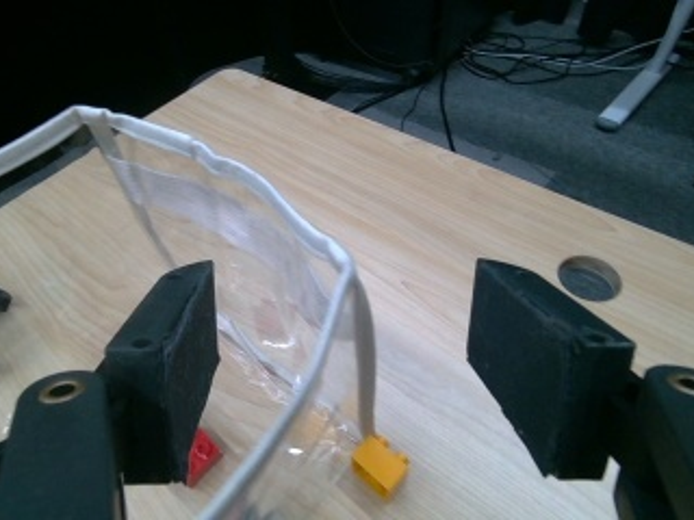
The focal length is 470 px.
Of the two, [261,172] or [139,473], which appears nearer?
[139,473]

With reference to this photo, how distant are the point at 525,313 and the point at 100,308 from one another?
41.9 cm

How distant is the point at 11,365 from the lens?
1.240 ft

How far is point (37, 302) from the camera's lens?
42.0 cm

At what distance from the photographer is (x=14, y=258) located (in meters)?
0.455

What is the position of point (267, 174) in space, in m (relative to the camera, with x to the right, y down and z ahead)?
(-0.089, -0.096, 0.522)

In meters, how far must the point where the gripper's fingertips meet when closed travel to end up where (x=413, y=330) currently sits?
0.289

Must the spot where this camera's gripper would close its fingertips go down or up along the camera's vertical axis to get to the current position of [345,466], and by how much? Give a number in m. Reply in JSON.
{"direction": "down", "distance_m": 0.136}

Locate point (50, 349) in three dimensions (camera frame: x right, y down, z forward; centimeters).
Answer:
(-25.8, 7.9, 38.7)

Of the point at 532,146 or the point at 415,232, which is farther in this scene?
the point at 532,146

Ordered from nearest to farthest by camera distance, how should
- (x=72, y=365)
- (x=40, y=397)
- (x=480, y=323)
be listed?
(x=40, y=397) → (x=480, y=323) → (x=72, y=365)

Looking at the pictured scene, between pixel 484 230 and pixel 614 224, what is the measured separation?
0.118 meters

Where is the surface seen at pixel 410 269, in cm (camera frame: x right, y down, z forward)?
(5.7, 0.9, 43.2)

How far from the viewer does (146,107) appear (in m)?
1.502

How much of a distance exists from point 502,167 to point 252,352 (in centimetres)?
129.2

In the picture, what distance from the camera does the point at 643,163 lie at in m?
1.485

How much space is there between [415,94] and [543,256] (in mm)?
1467

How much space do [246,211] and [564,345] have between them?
209mm

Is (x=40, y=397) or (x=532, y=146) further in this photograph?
(x=532, y=146)

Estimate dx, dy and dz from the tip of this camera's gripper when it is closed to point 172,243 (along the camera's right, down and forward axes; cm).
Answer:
(-13.1, -1.9, 23.5)

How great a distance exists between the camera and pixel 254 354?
14.84 inches

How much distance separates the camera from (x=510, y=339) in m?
0.090

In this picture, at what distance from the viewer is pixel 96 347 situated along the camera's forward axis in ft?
1.271

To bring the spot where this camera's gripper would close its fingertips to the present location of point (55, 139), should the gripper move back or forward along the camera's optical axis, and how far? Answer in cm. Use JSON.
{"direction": "forward", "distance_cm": 12.1}

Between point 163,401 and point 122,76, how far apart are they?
5.200ft

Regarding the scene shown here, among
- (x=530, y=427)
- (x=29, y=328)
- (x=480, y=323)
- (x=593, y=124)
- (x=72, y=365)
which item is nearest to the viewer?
(x=530, y=427)

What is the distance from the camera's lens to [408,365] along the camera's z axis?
0.372 metres
